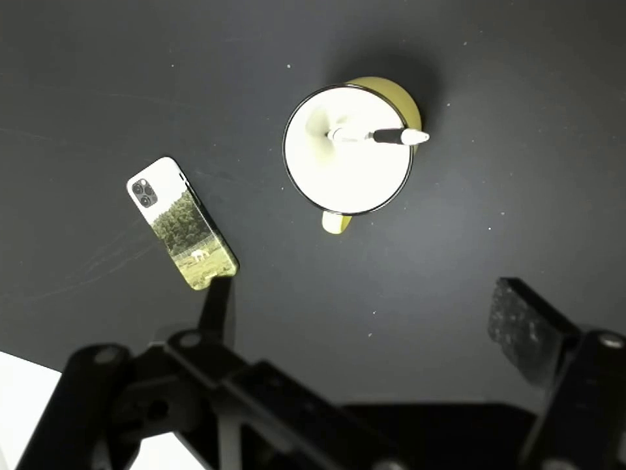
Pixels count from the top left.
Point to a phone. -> <182, 225>
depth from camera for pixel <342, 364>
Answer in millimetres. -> 550 mm
